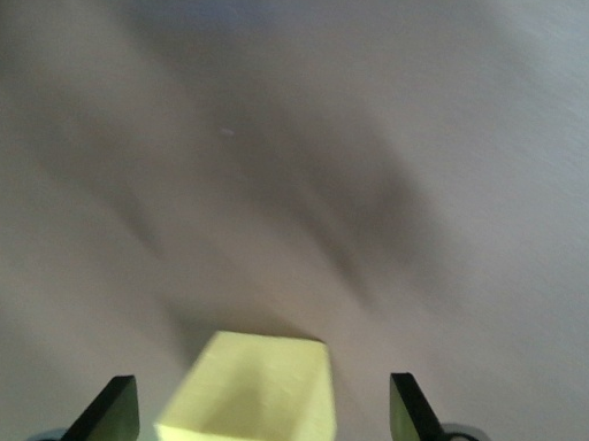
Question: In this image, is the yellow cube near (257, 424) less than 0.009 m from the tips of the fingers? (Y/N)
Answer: N

